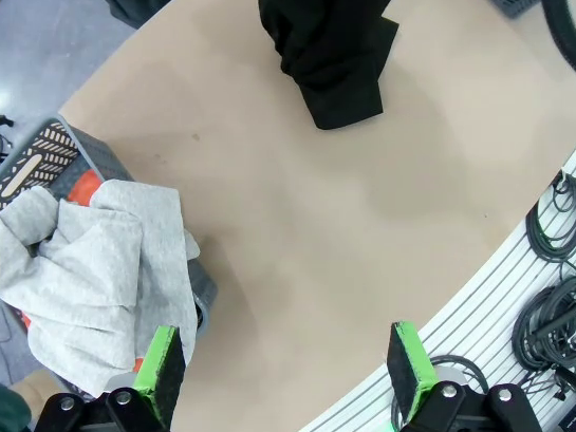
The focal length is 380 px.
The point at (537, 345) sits 627 mm from the camera.
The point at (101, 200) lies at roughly 367 mm from the camera.
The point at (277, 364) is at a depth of 507 mm.
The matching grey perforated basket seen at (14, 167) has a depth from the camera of 383 mm.
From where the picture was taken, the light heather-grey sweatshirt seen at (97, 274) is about 320 mm away.
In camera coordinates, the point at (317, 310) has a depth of 504 mm.
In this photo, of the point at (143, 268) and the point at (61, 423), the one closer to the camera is the point at (61, 423).
